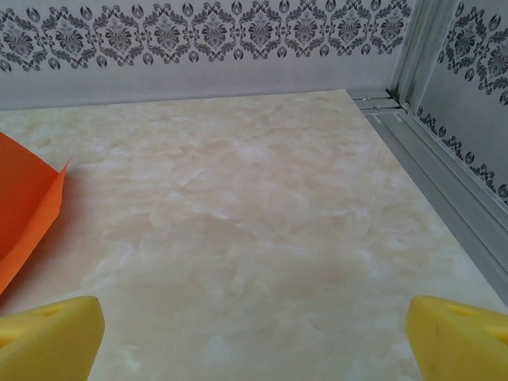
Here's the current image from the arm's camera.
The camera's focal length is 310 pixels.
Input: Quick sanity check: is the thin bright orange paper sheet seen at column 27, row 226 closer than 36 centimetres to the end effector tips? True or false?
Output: True.
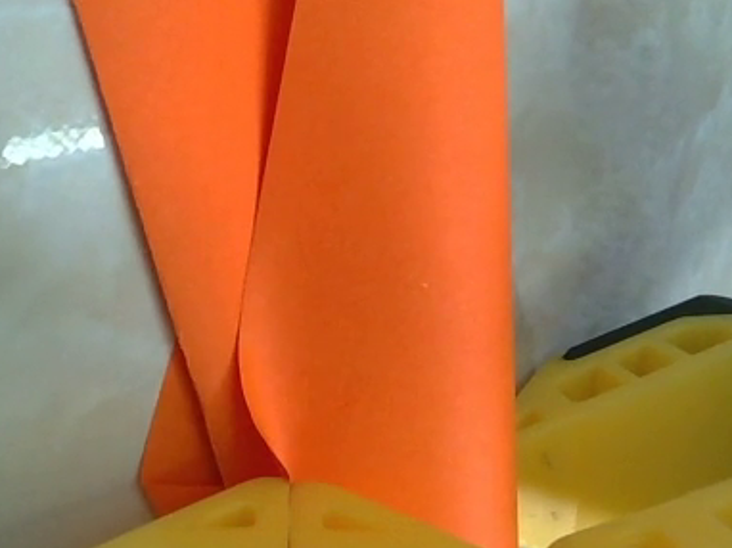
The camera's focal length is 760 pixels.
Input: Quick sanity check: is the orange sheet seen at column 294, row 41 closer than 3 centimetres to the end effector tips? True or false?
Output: False.
